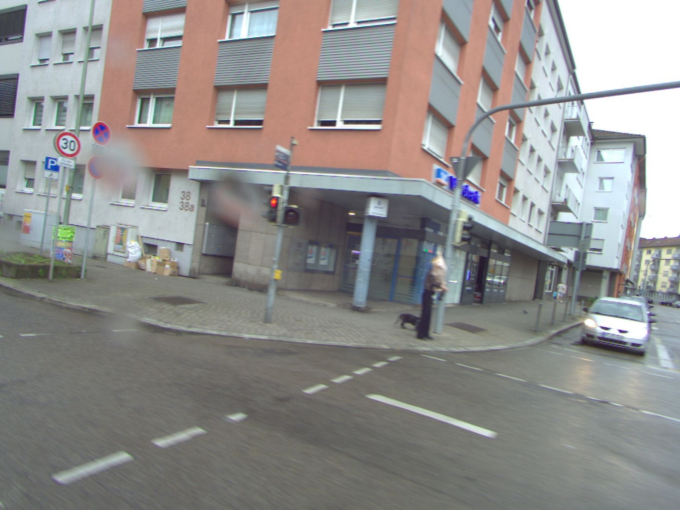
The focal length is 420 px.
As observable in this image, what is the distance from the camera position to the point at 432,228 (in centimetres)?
1521

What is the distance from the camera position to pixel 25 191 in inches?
750

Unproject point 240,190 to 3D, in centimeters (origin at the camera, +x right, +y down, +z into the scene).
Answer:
(-339, -210, 1428)

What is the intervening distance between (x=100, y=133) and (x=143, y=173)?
466 centimetres

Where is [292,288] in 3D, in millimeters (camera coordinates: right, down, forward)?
(-1563, 1059, 13693)

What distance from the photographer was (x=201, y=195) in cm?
1437

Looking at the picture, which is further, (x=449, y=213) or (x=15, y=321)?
(x=449, y=213)

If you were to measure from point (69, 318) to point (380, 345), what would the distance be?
6.30 meters

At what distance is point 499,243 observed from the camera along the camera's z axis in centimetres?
1968

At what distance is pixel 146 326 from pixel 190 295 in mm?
3579

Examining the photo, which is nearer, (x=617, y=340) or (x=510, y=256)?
(x=617, y=340)

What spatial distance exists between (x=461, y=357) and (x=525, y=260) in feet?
63.3

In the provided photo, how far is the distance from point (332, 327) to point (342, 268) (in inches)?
234

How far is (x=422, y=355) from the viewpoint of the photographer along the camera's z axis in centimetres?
891

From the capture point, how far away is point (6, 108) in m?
19.6

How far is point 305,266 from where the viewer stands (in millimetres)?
14207

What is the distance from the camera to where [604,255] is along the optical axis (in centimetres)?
4167

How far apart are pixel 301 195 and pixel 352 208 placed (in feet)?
6.88

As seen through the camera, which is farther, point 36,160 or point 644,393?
point 36,160

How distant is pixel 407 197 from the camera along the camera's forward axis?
35.0 feet

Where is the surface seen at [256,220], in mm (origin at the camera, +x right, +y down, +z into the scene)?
(-2704, -1061, 13425)

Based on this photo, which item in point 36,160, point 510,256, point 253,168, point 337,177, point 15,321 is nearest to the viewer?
point 15,321

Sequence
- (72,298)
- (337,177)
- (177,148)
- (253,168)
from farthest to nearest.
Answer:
(177,148) → (253,168) → (337,177) → (72,298)
